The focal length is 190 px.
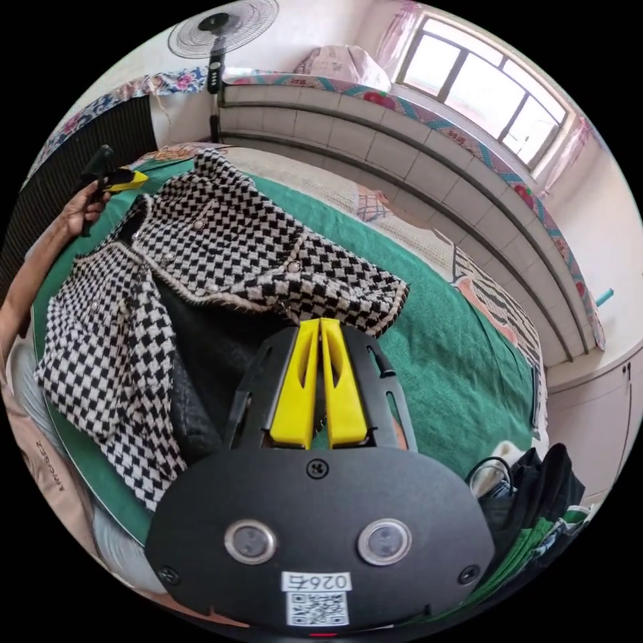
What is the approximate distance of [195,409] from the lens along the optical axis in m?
0.15

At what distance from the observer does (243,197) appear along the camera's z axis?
256mm

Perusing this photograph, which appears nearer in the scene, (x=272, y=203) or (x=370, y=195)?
(x=272, y=203)

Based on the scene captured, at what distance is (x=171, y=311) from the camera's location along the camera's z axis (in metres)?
0.20

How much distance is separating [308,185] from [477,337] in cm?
51.8

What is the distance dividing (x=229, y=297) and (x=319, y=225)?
208 mm

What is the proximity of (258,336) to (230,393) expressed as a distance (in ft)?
0.24

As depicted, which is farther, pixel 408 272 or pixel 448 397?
pixel 408 272

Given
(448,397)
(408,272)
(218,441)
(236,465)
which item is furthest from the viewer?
(408,272)

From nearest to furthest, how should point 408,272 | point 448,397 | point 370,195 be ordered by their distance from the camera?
point 448,397, point 408,272, point 370,195

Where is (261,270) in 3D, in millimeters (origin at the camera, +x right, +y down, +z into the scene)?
(-79, -77, 243)

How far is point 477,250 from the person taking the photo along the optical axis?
84.7 centimetres

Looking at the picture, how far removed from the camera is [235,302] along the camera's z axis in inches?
7.66

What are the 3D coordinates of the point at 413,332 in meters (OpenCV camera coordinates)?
(0.146, 0.008, 0.268)

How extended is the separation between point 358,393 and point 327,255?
0.22 metres

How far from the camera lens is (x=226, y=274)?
0.757 feet

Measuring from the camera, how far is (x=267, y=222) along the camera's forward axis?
26.2 centimetres

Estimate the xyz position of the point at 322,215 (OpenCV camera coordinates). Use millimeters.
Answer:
(7, -210, 315)

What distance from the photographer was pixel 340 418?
6.5 cm

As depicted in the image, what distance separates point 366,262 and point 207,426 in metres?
0.29

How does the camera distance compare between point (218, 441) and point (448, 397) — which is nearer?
point (218, 441)

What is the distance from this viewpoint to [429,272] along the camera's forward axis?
12.74 inches

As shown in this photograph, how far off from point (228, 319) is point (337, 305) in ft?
0.43
